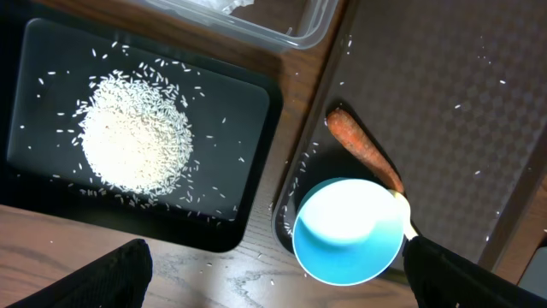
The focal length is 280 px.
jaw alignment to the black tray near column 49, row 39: Left 22cm, then up 5cm
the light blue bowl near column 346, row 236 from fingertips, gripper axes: Right 9cm, then down 16cm, then forward 19cm
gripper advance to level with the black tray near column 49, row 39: 22cm
